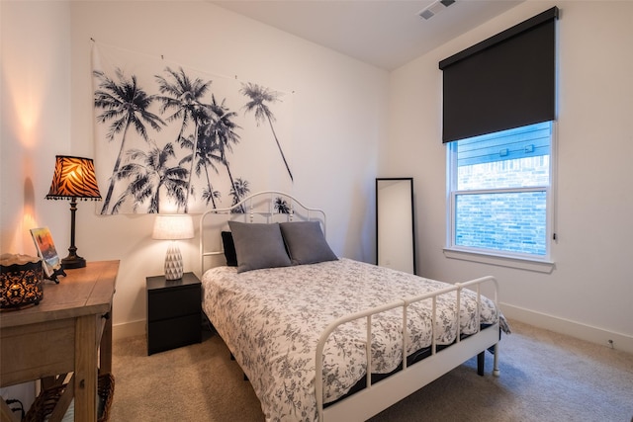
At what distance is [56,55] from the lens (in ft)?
6.27

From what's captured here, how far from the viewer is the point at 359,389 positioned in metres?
1.21

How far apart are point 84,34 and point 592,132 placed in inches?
166

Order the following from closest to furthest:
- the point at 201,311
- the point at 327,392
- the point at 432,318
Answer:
1. the point at 327,392
2. the point at 432,318
3. the point at 201,311

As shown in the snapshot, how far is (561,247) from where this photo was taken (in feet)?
8.40

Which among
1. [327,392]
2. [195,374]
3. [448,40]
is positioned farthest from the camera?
[448,40]

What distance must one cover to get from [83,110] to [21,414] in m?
2.04

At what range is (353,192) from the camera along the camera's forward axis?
380 cm

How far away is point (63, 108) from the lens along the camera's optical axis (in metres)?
2.09

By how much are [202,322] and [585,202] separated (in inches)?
136

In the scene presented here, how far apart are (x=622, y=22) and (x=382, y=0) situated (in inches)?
75.2

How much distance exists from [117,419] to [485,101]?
3.95 meters

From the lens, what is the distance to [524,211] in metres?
2.82

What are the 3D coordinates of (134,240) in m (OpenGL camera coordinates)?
(-1.57, -0.26, -2.45)

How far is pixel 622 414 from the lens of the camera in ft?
5.05

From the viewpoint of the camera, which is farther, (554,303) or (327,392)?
(554,303)

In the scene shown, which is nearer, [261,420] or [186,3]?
[261,420]

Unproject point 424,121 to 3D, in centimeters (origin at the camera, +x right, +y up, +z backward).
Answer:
(140, 116, -368)

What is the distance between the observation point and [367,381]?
121 centimetres

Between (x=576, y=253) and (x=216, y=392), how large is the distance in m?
3.05

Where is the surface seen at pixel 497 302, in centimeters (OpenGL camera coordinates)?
(120, -61, -190)

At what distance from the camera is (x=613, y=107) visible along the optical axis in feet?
7.49

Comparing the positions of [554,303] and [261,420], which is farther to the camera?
[554,303]
